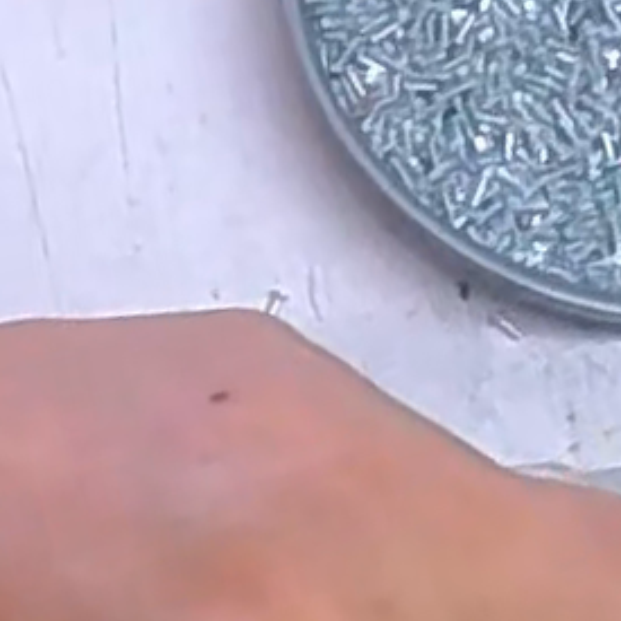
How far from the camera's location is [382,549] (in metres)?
0.151

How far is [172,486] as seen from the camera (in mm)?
155

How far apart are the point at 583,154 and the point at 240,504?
13.9cm

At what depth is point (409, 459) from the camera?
16.0 cm

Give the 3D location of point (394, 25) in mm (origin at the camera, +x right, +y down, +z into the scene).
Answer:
(16, -54, 278)

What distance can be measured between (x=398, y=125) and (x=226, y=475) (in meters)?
0.129

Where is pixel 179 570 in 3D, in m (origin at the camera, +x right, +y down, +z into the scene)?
(-0.013, 0.026, 0.147)

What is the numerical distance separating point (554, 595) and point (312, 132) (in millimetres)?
146

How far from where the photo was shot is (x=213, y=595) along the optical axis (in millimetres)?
145

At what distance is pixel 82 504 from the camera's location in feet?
0.505

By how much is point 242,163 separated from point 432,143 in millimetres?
40

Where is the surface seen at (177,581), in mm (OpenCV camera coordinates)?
(-13, 26, 146)

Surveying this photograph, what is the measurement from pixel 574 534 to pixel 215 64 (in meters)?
0.155

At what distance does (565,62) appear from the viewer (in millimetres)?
276

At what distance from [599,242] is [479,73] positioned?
0.131 ft

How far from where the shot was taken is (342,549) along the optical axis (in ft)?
0.492

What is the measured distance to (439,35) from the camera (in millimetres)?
278

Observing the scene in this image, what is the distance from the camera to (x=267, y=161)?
28.7cm
